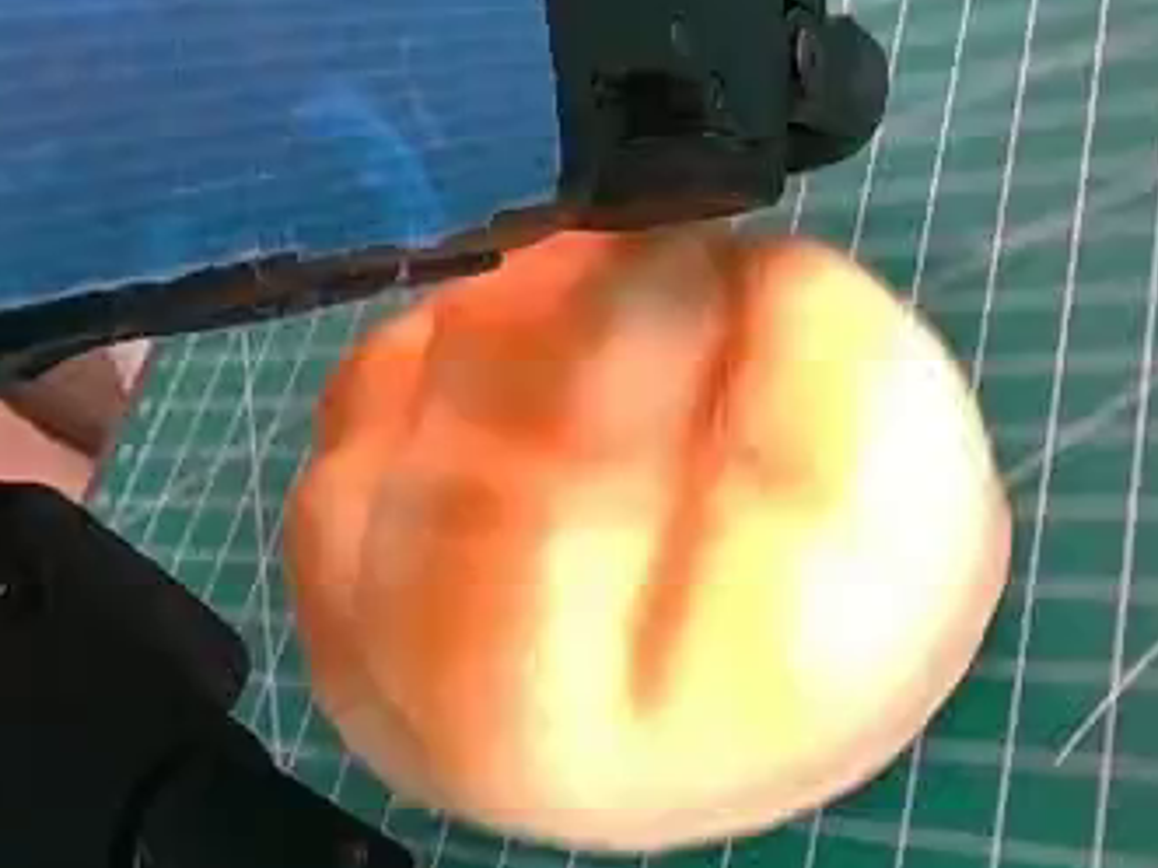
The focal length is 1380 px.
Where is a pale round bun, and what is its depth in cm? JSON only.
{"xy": [648, 516], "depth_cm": 12.8}
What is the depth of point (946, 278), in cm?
17.8
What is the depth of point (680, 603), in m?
0.126
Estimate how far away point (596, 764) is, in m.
0.131
